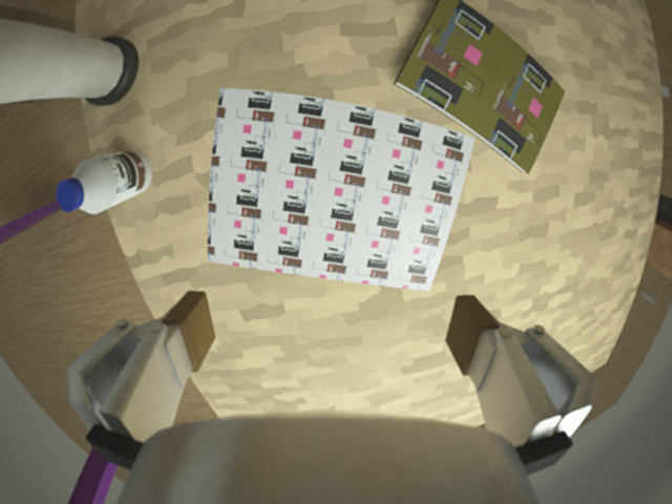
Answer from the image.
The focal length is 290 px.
**Question:** teleop check: sideways distance from claw to the book at x=482, y=82? Reply in plain English.
**Answer:** The lateral move that lines the hand up with the book at x=482, y=82 is 6.7 inches right.

**Question:** What's the left-right and up-down distance between where the gripper is pointing and the bottle at x=105, y=182? Reply in plain English.
**Answer:** For a straight-on approach to the bottle at x=105, y=182, shift the end effector 8.5 inches left and 2.1 inches up.

**Question:** What up/down adjustment of the end effector, in its own frame, centers it on pixel x=109, y=211? Reply in plain English.
**Answer:** In the wrist camera image, the vertical offset of pixel x=109, y=211 from the gripper's pointing line is 0.3 inches up.

**Question:** In the wrist cam, what up/down offset separates the end effector's pointing axis from the sheet of paper at x=332, y=189? Reply in plain English.
**Answer:** The end-effector-frame vertical offset from the gripper line to the sheet of paper at x=332, y=189 comes out to 0.7 inches up.

**Question:** Distance of the sheet of paper at x=332, y=189 from the lens? Reply in plain English.
**Answer:** The sheet of paper at x=332, y=189 is at a depth of 12.4 inches.

**Question:** In which lateral direction, left or right, does pixel x=109, y=211 sit relative to the gripper? Reply in plain English.
**Answer:** Relative to my fingers, pixel x=109, y=211 is on my left.

